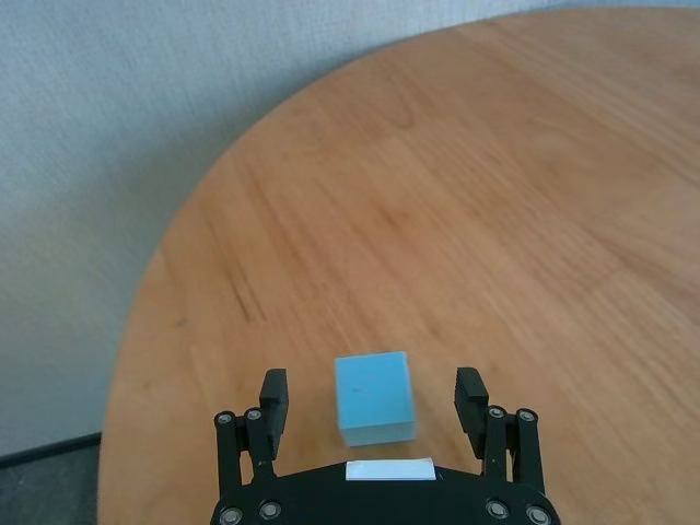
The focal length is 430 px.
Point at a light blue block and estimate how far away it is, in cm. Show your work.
Pixel: (373, 383)
Endpoints: (369, 354), (379, 443)
Span in pixels = √((379 − 369)² + (443 − 354)²) = 90 px
Real span ≈ 3.9 cm
Depth = focal length × real span / span in pixels = 430 × 3.9 / 90 = 18.6 cm
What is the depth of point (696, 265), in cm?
22.3
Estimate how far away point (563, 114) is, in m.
0.305
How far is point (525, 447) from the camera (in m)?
0.125
